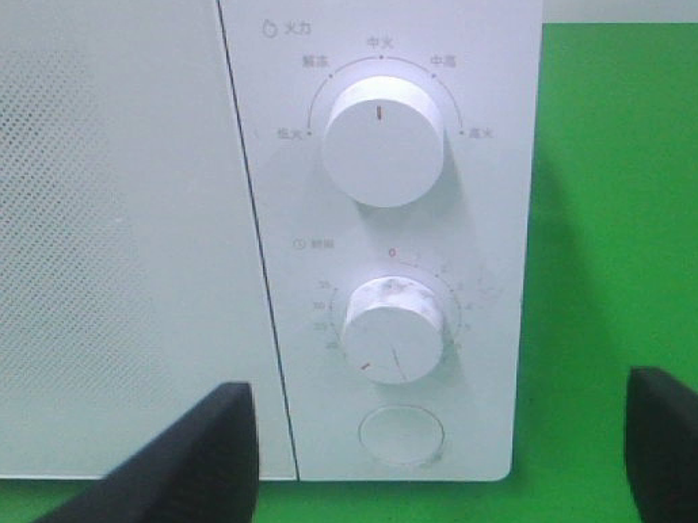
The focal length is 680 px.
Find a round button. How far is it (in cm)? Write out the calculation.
Pixel: (400, 435)
Edges: (359, 436), (443, 436)
Size in the image = 443 − 359 = 84 px
True size ≈ 3.5 cm
Distance = focal length × true size / size in the image = 680 × 3.5 / 84 = 28.3 cm
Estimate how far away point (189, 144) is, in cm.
21.7
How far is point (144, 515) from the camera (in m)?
0.076
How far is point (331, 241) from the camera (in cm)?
23.5
